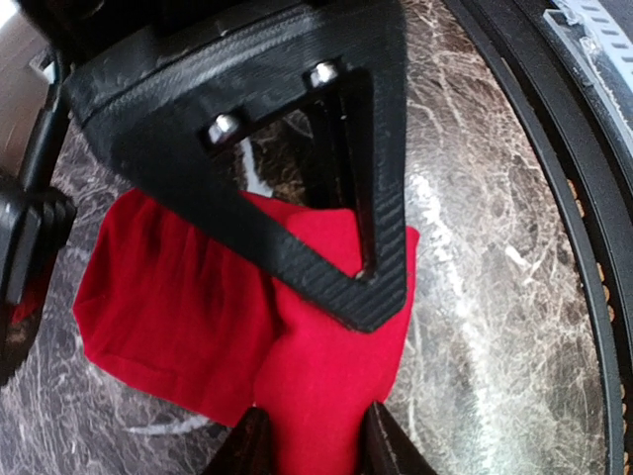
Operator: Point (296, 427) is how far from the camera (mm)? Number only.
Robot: 76
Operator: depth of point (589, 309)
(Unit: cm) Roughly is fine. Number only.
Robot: 9
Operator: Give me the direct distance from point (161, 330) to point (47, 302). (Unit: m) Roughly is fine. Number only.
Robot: 0.07
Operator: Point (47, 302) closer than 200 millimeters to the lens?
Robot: yes
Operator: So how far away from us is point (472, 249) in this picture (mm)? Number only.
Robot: 107
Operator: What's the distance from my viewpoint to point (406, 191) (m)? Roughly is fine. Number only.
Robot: 0.12
